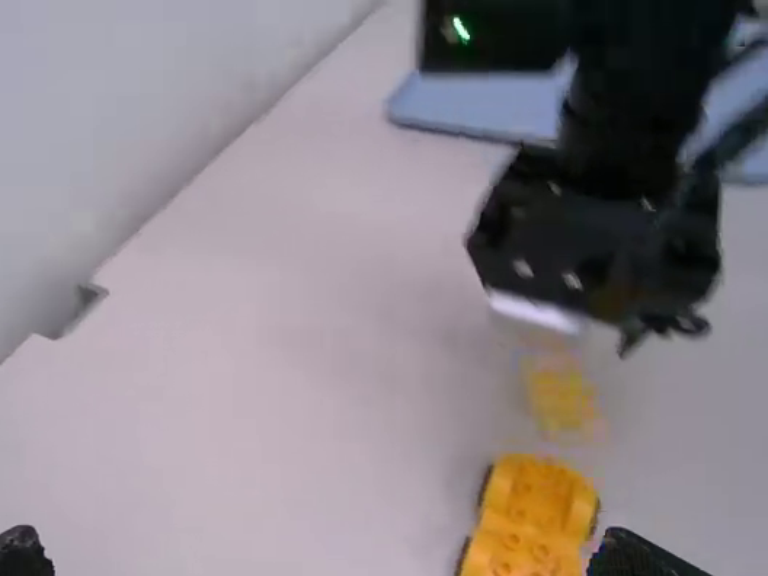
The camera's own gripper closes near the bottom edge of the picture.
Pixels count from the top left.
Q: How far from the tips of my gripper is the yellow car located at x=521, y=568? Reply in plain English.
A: Straight-line range from the fingertips to the yellow car located at x=521, y=568: 234 mm.
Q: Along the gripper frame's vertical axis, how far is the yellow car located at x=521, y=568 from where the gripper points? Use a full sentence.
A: For the arm to point straight at the yellow car located at x=521, y=568, its up/down shift in the gripper's own frame is 153 mm down.
